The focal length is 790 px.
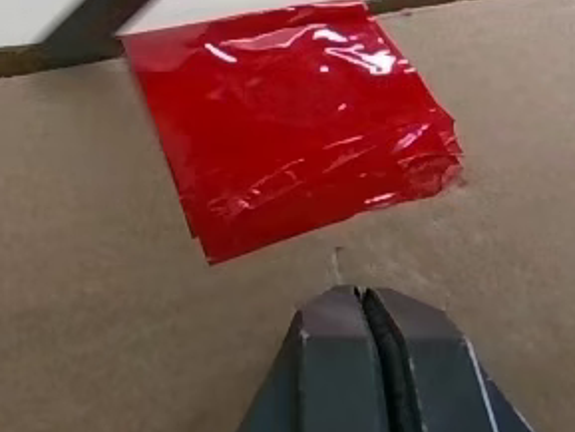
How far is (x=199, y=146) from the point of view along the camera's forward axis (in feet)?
0.400

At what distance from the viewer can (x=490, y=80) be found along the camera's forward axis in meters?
0.139

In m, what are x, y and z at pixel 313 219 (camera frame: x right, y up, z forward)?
(0.004, -0.001, 0.115)

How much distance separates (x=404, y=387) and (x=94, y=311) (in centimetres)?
4.8

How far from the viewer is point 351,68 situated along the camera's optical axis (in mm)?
136

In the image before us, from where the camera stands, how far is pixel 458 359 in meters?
0.074

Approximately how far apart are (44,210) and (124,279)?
0.017 metres

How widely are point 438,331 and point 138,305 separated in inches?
1.68

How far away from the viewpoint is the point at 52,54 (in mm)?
133

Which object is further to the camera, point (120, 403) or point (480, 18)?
point (480, 18)

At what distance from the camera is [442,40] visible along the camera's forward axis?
0.474 ft

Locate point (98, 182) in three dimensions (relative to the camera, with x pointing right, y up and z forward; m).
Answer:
(-0.028, 0.005, 0.116)

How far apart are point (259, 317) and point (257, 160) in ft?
0.089

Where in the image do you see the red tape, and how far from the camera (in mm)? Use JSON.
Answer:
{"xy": [291, 150], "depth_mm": 123}

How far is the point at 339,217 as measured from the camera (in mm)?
116

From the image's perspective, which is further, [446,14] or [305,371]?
[446,14]

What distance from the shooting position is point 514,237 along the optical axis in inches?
4.63

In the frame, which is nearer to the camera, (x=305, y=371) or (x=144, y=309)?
(x=305, y=371)
